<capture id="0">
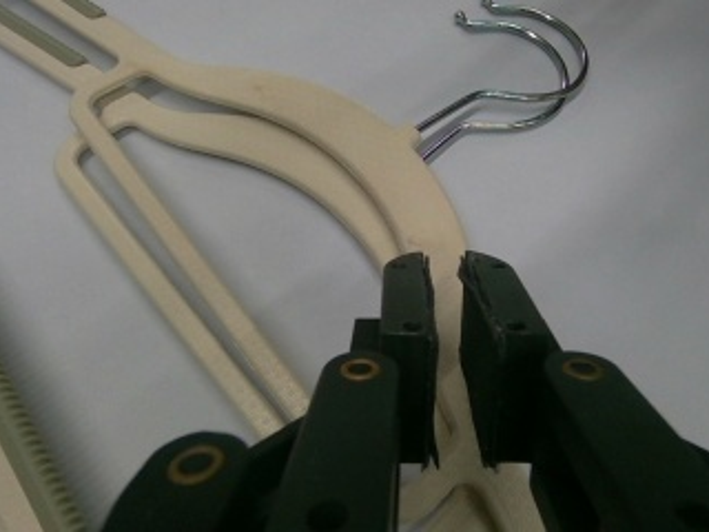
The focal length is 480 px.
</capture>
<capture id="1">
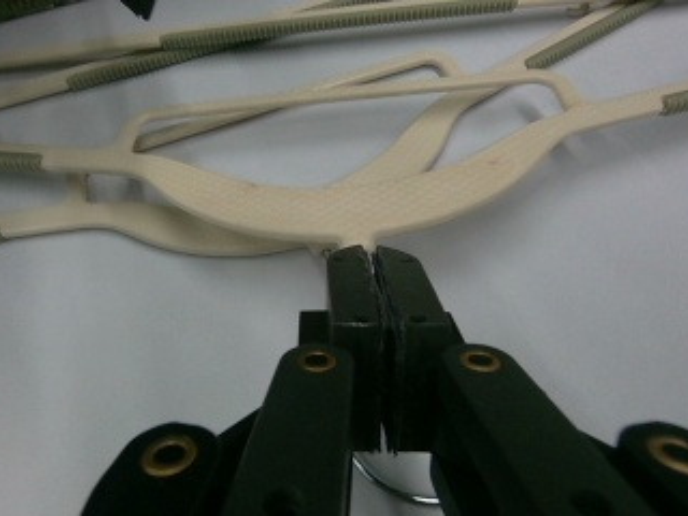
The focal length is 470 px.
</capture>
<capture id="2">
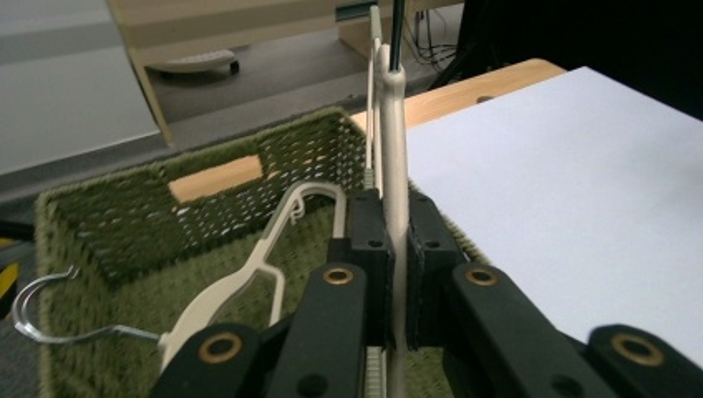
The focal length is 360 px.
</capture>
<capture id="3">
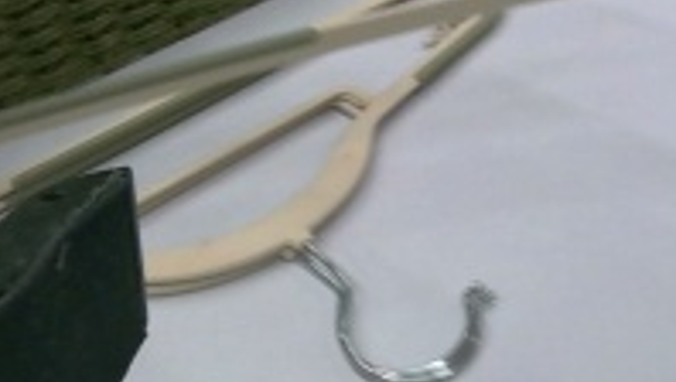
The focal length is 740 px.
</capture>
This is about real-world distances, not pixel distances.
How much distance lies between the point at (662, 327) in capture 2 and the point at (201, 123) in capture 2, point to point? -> Around 1.589m.
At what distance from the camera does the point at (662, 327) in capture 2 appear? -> Around 0.341m.
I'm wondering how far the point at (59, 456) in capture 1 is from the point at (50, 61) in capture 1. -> Around 0.178m.
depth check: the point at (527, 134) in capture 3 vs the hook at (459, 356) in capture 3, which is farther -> The point at (527, 134) in capture 3.
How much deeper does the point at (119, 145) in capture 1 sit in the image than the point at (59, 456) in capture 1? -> Around 0.052m.
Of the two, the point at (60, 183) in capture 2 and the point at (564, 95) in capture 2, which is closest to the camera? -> The point at (564, 95) in capture 2.
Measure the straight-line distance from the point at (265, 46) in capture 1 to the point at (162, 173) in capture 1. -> Around 0.105m.
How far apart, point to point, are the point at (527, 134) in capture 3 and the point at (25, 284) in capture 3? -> Around 0.278m.
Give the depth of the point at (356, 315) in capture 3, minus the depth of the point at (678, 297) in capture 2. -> -0.100m.
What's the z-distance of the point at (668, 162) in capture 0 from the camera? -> Around 0.144m.
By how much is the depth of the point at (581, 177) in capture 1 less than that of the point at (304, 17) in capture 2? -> 1.278m.
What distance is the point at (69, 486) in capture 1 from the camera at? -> Around 0.113m.
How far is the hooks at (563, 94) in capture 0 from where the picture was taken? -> Around 0.155m.
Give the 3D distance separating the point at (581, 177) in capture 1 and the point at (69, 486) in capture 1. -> Around 0.175m.
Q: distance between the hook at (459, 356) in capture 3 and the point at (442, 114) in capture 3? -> Around 0.135m.
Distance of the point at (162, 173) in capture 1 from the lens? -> Around 0.129m.
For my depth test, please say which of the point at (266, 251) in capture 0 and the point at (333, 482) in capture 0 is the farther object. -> The point at (266, 251) in capture 0.
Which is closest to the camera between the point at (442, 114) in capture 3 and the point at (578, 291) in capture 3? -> The point at (578, 291) in capture 3.
